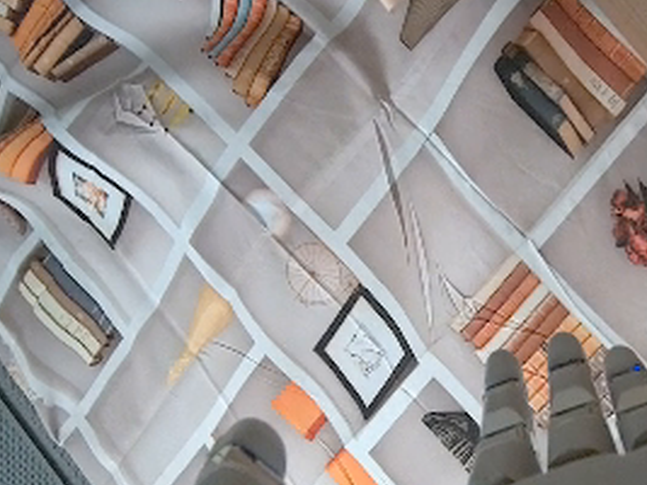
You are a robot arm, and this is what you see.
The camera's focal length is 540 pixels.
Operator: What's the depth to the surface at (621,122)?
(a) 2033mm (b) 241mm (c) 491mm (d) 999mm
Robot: (c) 491mm
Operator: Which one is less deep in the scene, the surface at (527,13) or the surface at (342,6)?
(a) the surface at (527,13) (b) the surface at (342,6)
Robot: (a) the surface at (527,13)
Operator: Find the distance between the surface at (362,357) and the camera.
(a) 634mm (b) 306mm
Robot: (a) 634mm
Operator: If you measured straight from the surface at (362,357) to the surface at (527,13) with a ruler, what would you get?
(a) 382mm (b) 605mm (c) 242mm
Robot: (a) 382mm
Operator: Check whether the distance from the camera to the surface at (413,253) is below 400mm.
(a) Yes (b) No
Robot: (b) No
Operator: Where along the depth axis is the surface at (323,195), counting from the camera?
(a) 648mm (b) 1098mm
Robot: (a) 648mm
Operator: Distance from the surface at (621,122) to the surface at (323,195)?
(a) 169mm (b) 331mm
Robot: (b) 331mm
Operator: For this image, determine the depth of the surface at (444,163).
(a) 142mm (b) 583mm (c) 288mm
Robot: (b) 583mm
